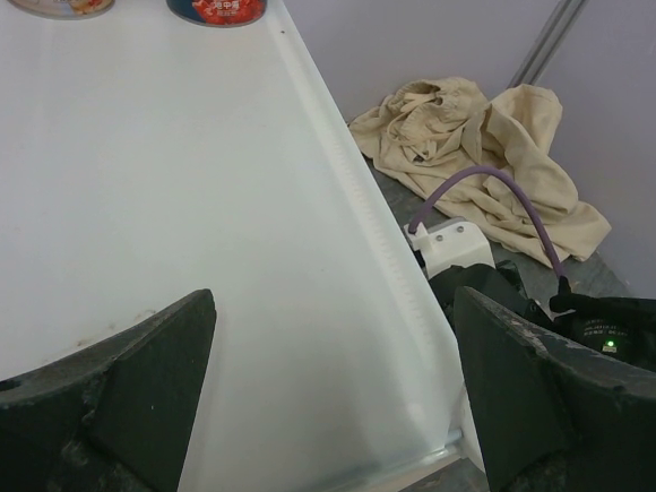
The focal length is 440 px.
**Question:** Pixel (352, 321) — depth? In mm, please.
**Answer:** 183 millimetres

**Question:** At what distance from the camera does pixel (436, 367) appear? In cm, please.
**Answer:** 17.7 centimetres

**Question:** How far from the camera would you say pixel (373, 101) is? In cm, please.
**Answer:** 74.6 centimetres

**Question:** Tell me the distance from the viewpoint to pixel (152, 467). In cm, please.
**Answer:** 10.0 centimetres

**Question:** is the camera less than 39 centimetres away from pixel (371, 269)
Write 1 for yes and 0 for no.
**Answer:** 1

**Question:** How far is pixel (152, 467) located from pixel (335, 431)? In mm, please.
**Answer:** 71 millimetres

